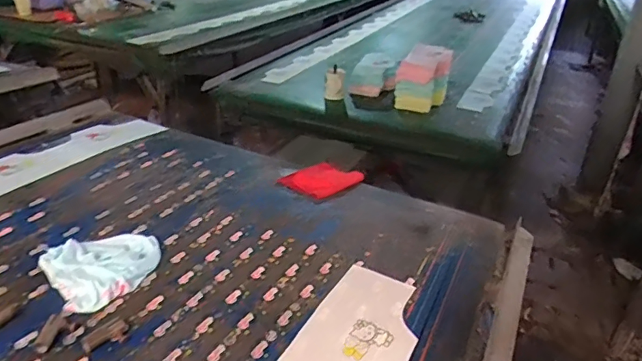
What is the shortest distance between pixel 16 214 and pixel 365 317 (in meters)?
0.75

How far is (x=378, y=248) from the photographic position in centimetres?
96.9

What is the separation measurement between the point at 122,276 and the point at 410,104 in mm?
1457

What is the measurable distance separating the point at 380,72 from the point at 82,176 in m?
1.31

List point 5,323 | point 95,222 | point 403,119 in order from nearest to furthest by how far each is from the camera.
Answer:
point 5,323 → point 95,222 → point 403,119

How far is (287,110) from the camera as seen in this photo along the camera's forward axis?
83.85 inches

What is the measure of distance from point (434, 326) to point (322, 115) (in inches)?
54.30

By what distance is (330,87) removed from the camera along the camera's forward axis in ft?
6.64

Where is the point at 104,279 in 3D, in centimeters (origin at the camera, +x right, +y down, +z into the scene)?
(-35.9, 16.3, 80.2)

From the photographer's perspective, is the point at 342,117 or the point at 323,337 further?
the point at 342,117

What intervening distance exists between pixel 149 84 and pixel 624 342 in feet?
8.66

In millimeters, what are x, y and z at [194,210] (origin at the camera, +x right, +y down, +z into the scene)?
(-279, 67, 1068)

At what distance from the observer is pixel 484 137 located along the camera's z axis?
1.79 metres

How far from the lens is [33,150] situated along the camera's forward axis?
130.3 centimetres

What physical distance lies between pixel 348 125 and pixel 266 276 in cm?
125.9

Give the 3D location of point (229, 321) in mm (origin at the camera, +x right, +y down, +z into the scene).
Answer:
(-146, 224, 774)

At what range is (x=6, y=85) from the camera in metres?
1.82

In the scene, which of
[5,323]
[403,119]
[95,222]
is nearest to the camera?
[5,323]

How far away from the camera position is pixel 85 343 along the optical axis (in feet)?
2.29

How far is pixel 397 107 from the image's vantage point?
2.03m

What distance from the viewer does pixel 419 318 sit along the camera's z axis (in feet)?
2.68

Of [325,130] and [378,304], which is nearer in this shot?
[378,304]

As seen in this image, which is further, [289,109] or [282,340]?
[289,109]
